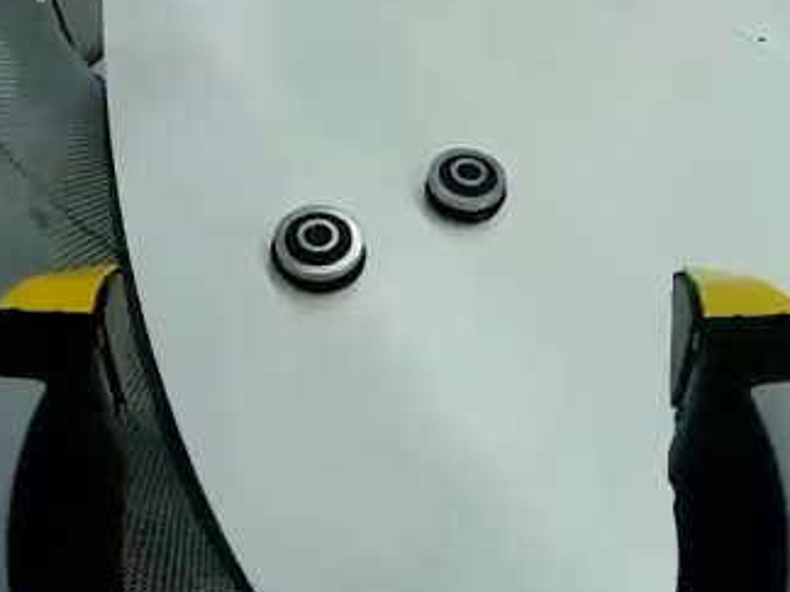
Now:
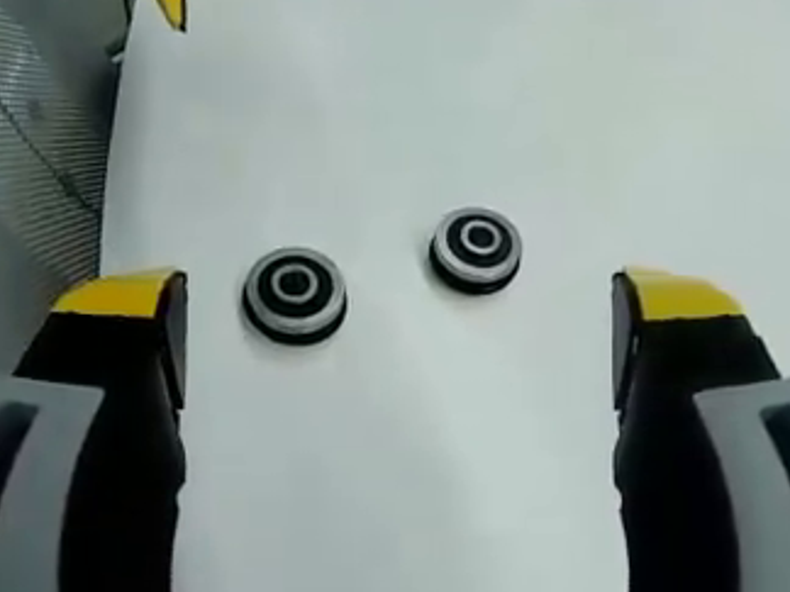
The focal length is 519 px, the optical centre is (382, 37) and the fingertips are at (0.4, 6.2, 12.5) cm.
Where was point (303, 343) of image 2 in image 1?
[331, 289]
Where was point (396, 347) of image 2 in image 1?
[408, 280]
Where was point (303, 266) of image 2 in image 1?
[323, 220]
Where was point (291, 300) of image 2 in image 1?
[317, 251]
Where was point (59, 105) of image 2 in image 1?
[54, 123]
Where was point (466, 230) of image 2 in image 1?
[455, 167]
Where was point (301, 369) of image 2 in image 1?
[332, 313]
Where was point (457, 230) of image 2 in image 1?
[447, 168]
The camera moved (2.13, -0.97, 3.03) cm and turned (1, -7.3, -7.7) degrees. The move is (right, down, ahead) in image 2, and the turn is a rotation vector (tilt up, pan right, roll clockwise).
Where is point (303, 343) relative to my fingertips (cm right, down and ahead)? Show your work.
Match in image 1: (331, 289)
Lens distortion: large, but it has little effect on this depth
Corrected for the turn = (331, 289) rotated by (-1, 7.3, 7.7) degrees = (363, 293)
Parallax in x = 363 − 303 = 60 px
Pixels from centre = 363 − 382 = -19 px
Depth = (focal length × move right − pixels from centre × move ahead) / parallax = (519 × 2.13 − (-19) × 3.03) / 60 = (1105.47 − (-57.57)) / 60 = 1163.04 / 60 = 19.4 cm
Right of the camera ≈ -3.4 cm
Down from the camera ≈ 13.2 cm
From the fingertips = (right, down, depth) − fingertips = (-3.4, 13.2, 19.4) − (0.4, 6.2, 12.5) = (-3.8, 7.0, 6.9) cm
Between the fingers? no
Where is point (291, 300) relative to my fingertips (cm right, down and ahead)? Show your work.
Match in image 1: (317, 251)
Lens distortion: large, but it has little effect on this depth
Corrected for the turn = (317, 251) rotated by (-1, 7.3, 7.7) degrees = (355, 253)
Parallax in x = 355 − 291 = 64 px
Pixels from centre = 355 − 382 = -27 px
Depth = (focal length × move right − pixels from centre × move ahead) / parallax = (519 × 2.13 − (-27) × 3.03) / 64 = (1105.47 − (-81.81)) / 64 = 1187.28 / 64 = 18.6 cm
Right of the camera ≈ -3.7 cm
Down from the camera ≈ 10.5 cm
From the fingertips = (right, down, depth) − fingertips = (-3.7, 10.5, 18.6) − (0.4, 6.2, 12.5) = (-4.1, 4.3, 6.1) cm
Between the fingers? no
